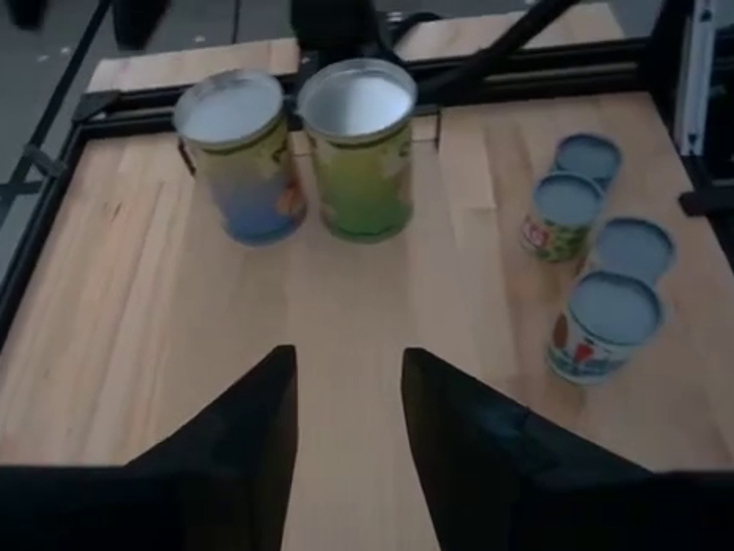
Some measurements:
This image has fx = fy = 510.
Operator: Please estimate the real-world length of the silver-topped can at (610,319), taking its longest visible dimension. Reply in plain English.
Robot: Best guess, 9.5cm.
